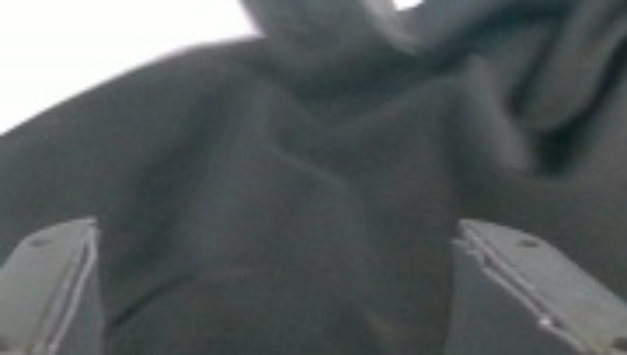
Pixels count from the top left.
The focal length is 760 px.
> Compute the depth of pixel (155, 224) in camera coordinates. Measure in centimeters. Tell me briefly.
The camera is separated from pixel (155, 224) by 14.8 centimeters.
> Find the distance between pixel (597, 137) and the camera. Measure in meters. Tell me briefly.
Pixel (597, 137) appears at a camera distance of 0.174 meters.
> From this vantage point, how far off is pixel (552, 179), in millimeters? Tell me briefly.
In this image, the depth of pixel (552, 179) is roughly 166 millimeters.
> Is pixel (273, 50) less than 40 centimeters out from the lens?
Yes.
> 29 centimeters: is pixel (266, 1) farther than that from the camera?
No.
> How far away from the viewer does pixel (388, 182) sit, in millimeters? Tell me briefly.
The camera sees pixel (388, 182) at a depth of 165 millimeters.
